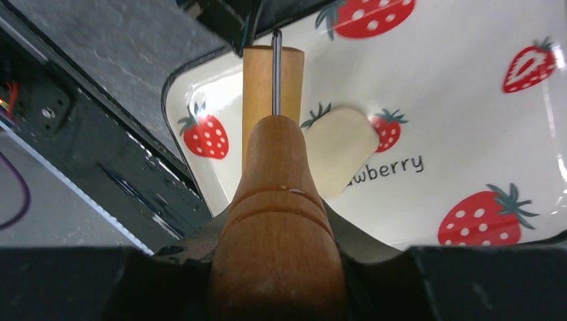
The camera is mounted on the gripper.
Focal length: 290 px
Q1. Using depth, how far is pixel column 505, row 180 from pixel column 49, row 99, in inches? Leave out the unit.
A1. 19.2

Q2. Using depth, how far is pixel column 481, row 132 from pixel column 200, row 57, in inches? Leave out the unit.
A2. 10.7

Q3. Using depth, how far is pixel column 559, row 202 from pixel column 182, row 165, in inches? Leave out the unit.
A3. 14.8

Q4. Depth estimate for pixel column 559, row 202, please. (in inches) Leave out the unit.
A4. 10.2

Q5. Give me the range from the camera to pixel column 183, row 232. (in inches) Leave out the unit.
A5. 14.2

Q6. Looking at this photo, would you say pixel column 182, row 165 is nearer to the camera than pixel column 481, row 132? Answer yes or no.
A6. No

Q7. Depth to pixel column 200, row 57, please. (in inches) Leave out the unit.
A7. 11.3

